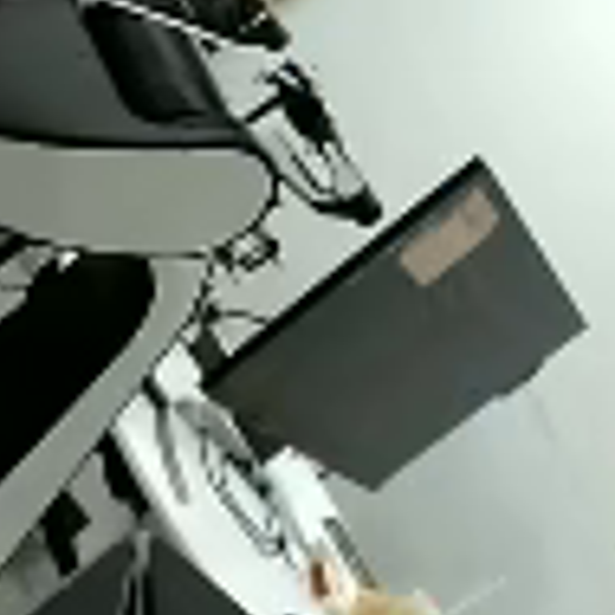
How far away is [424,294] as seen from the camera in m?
1.934

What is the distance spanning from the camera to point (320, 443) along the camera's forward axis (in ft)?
6.849

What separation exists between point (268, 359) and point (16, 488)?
118.0cm

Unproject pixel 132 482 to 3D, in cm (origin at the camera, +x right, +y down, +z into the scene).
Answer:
(-19.0, 19.1, 168.8)

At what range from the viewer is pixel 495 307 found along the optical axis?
207.8cm

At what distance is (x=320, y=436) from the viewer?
2.075 metres

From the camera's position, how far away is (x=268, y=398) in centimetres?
191.3

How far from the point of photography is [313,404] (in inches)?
78.33

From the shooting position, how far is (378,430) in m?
2.164

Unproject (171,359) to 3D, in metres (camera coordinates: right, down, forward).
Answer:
(-0.178, 0.068, 2.037)

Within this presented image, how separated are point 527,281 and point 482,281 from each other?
102 mm

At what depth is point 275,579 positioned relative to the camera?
76.05 inches

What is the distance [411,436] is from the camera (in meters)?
2.240

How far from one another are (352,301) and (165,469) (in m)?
0.302

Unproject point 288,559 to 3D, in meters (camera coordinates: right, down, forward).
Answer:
(-0.025, 0.334, 2.055)
